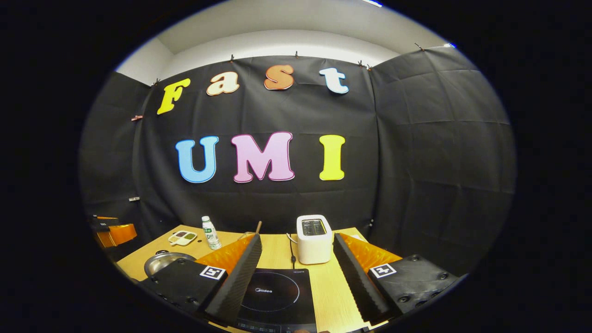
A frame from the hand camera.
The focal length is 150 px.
which is deeper the spot at pixel [218, 233] or the spot at pixel [367, 216]
(A) the spot at pixel [218, 233]
(B) the spot at pixel [367, 216]
Answer: B
Which is the far one, the spot at pixel [262, 263] or the spot at pixel [331, 202]?
(A) the spot at pixel [331, 202]
(B) the spot at pixel [262, 263]
Answer: A
Does the spot at pixel [176, 148] fall at a range of less than 53 in from the camera?
(A) Yes
(B) No
Answer: A
The spot at pixel [199, 90] is how far from the camera?
(A) 63.5 in
(B) 91.6 in
(C) 30.4 in
(D) 43.9 in
Answer: C
How far away from the viewer does the spot at pixel [189, 93] sit?
(A) 46.6 in
(B) 29.9 in
Answer: B
